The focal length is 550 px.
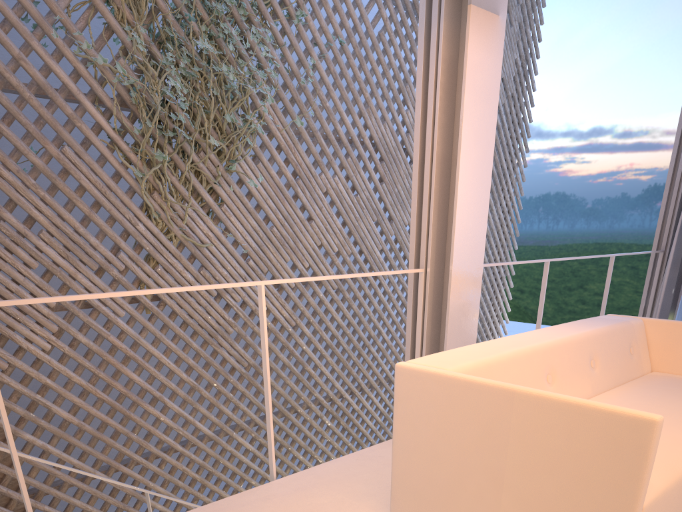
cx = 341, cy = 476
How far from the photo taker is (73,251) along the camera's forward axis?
2226mm

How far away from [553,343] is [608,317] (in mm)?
482

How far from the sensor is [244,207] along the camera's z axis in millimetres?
2800

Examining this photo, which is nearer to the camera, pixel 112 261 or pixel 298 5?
pixel 112 261

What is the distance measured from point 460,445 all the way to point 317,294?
8.43 feet

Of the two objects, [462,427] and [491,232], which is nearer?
[462,427]

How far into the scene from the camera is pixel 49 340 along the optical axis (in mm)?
2247

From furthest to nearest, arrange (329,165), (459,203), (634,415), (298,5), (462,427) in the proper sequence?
(329,165) > (298,5) > (459,203) > (462,427) > (634,415)

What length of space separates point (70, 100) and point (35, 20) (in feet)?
0.89

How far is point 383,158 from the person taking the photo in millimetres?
3455

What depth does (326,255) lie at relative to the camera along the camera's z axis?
338 cm

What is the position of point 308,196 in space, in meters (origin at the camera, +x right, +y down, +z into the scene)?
(-0.18, -1.57, 3.07)

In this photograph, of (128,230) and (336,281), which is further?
(336,281)

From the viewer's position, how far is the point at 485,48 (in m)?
1.35

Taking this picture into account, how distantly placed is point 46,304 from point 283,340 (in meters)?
1.32

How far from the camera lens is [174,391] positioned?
2756 millimetres

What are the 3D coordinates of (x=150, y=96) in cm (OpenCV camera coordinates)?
(-79, -159, 229)

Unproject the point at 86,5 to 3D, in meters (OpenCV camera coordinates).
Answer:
(-1.48, -2.75, 3.20)

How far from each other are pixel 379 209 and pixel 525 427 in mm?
3105

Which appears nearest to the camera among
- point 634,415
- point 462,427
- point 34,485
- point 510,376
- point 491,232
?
point 634,415

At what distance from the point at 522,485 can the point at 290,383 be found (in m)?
2.55

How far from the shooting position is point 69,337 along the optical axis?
3.67 metres

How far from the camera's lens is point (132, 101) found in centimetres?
223
